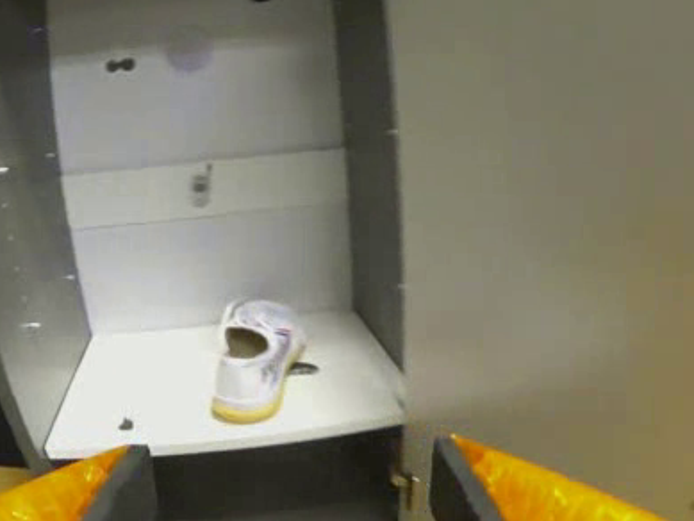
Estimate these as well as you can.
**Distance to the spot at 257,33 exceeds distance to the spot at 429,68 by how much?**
approx. 0.259 m

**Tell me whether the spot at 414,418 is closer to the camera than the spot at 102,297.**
yep

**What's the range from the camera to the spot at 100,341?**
approx. 0.667 m

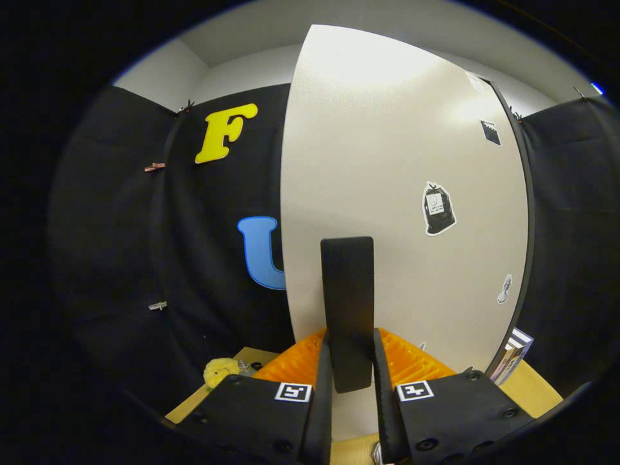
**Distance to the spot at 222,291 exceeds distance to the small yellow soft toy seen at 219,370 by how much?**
approx. 0.269 m

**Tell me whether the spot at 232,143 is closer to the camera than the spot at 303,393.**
nope

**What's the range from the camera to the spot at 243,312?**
approx. 0.724 m

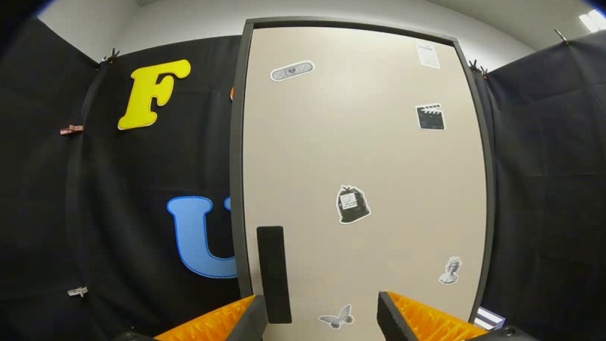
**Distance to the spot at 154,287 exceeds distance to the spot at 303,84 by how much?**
approx. 0.297 m

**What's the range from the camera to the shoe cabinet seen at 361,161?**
approx. 0.305 m

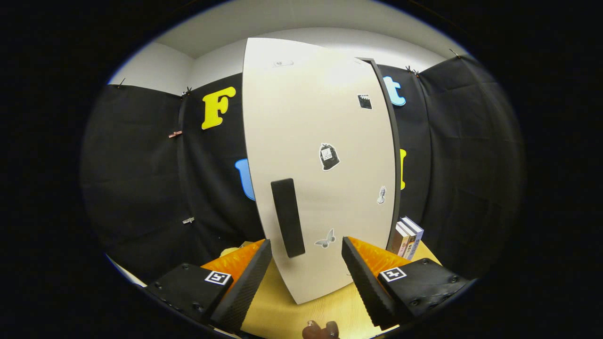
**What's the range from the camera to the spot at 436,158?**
approx. 0.733 m

